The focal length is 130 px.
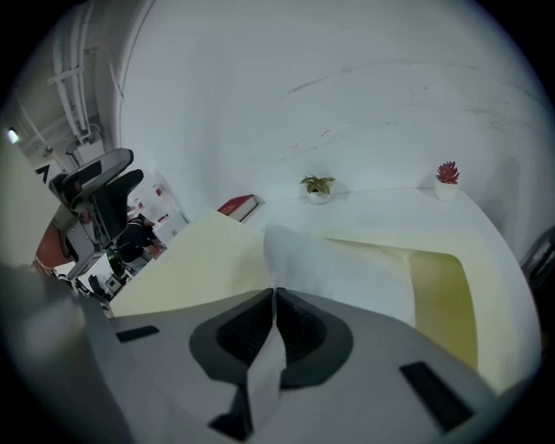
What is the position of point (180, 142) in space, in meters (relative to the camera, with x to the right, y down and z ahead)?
(-0.478, -0.399, 0.503)

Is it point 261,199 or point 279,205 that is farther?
point 261,199

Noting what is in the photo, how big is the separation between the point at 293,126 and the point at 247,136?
6.18 inches

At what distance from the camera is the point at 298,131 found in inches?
11.97

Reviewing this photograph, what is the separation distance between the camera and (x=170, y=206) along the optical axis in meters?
0.958

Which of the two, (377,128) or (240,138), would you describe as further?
(240,138)

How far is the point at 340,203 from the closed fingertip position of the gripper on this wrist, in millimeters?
302

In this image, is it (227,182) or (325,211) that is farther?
(227,182)

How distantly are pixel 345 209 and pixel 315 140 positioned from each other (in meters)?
0.195

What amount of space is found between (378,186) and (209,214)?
44.4cm

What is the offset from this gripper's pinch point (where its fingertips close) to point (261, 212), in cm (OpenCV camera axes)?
(-4.9, -9.1, 36.0)

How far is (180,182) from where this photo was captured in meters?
0.724

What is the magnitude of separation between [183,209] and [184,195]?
0.216m

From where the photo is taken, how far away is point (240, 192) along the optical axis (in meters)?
0.544

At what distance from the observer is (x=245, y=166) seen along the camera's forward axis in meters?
0.450

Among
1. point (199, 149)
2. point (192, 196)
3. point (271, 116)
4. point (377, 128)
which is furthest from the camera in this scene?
point (192, 196)

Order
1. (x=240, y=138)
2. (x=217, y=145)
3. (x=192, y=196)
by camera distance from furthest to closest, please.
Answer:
(x=192, y=196), (x=217, y=145), (x=240, y=138)

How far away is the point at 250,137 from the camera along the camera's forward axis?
369mm

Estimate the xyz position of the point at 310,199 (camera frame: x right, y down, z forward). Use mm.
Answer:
(93, -66, 357)

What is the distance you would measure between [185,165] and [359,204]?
0.816 m

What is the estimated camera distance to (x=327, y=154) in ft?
1.024

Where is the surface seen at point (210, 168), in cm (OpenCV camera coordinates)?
(-30.3, -24.6, 53.2)

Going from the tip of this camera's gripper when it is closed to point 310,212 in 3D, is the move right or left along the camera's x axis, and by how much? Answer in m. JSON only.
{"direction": "right", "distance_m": 0.100}

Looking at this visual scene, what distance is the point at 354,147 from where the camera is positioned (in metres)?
0.270

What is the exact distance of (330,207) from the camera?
33.0 centimetres

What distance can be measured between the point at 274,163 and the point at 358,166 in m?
0.247
